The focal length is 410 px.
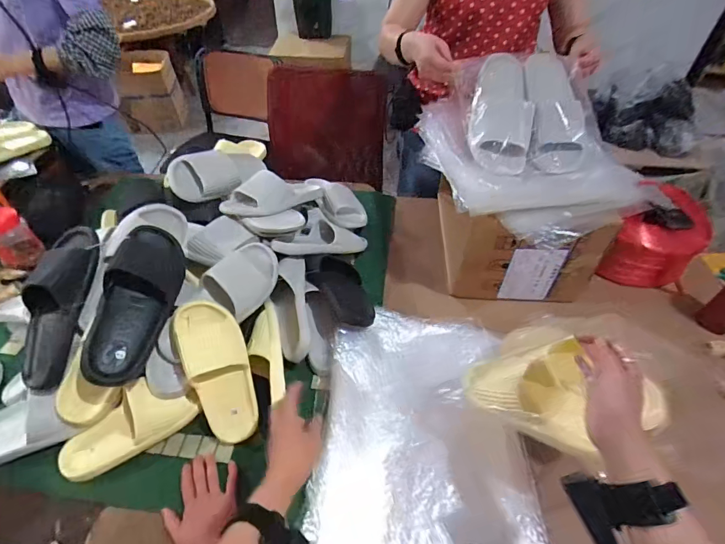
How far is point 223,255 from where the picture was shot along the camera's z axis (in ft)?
2.499

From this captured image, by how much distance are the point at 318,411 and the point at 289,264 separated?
11.84 inches

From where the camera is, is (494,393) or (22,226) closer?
(494,393)

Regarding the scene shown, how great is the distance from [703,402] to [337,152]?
48.86 inches

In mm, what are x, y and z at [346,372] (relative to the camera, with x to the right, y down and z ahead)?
(-29, 179, 722)

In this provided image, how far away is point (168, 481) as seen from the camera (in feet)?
2.127

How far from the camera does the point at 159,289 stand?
26.27 inches

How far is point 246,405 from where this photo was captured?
0.698 m

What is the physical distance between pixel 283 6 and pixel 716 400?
2.333m

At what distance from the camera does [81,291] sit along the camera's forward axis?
67.8 centimetres

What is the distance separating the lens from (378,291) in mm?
937

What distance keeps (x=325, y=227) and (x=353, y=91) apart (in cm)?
63.7

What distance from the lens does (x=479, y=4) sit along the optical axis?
0.935 meters

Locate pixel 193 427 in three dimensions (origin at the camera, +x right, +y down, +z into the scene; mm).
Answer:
(-295, 271, 709)

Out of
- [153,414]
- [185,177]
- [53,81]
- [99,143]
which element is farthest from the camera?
[99,143]

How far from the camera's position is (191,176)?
2.882ft

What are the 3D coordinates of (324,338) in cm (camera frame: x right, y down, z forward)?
(-7.2, 12.7, 77.7)

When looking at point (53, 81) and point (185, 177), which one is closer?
point (185, 177)

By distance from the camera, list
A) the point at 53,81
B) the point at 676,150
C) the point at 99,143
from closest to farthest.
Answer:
the point at 53,81 → the point at 99,143 → the point at 676,150

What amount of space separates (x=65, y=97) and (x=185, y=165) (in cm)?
51.8

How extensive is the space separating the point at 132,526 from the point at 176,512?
64 millimetres

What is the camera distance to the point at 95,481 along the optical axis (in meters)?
0.652

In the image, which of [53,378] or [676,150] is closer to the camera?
[53,378]
